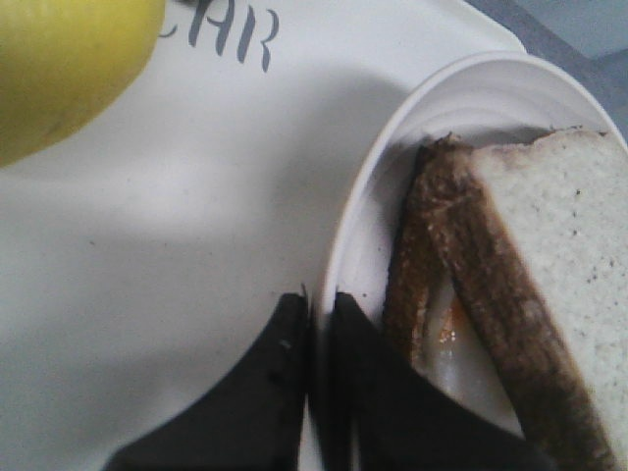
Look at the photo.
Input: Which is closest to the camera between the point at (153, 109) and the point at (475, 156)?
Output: point at (475, 156)
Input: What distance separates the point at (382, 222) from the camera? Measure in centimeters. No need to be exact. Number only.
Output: 16
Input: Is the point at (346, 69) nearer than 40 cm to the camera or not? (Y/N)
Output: Y.
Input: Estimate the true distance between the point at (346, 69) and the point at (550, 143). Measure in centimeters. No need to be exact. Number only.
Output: 12
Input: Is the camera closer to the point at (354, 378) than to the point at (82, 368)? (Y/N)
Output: Y.
